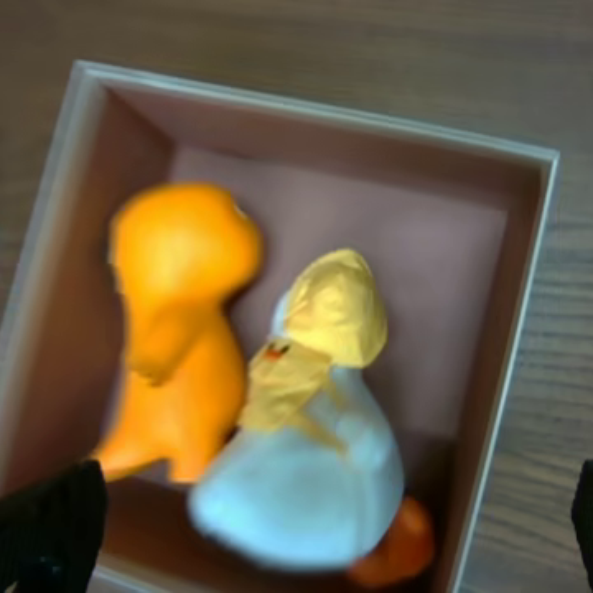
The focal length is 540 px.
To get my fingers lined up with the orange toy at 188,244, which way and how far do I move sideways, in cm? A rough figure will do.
Left: 6 cm
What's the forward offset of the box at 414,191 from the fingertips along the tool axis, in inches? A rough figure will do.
8 in
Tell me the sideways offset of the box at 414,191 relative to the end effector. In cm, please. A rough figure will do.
Right: 4 cm
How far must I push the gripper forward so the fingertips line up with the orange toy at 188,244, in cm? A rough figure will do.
15 cm
